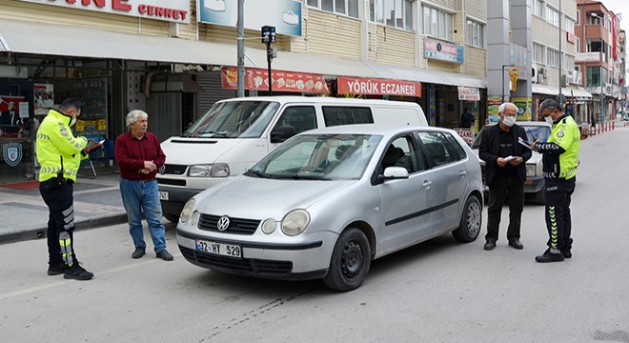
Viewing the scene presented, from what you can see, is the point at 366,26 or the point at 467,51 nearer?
the point at 366,26

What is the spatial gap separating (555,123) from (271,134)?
13.0 ft

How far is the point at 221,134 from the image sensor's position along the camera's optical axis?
30.3ft

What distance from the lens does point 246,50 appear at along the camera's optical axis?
57.8ft

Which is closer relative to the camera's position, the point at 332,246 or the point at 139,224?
the point at 332,246

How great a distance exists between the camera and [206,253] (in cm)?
559

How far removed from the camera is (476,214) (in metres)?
8.02

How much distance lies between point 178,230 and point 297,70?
12.7 m

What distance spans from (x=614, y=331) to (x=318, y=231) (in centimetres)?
240

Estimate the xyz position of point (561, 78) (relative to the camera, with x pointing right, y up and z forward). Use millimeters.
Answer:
(20350, 7646, 51125)

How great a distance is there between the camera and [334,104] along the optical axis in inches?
407

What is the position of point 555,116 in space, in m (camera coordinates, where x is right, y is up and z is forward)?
(2.71, 0.62, 7.00)

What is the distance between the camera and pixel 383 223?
6.10m

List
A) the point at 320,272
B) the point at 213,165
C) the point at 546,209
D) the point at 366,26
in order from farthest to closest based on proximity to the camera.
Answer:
1. the point at 366,26
2. the point at 213,165
3. the point at 546,209
4. the point at 320,272

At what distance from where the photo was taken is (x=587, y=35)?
248 ft

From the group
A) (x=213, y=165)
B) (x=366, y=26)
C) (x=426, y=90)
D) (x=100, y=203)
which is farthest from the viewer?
(x=426, y=90)

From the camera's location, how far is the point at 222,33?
17.9m

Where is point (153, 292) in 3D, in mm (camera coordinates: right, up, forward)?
(-1499, -1134, 5801)

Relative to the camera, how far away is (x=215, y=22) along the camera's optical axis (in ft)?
55.7

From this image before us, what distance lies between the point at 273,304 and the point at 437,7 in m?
28.2

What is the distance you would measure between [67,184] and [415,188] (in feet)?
11.9

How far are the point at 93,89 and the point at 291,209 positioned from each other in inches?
489
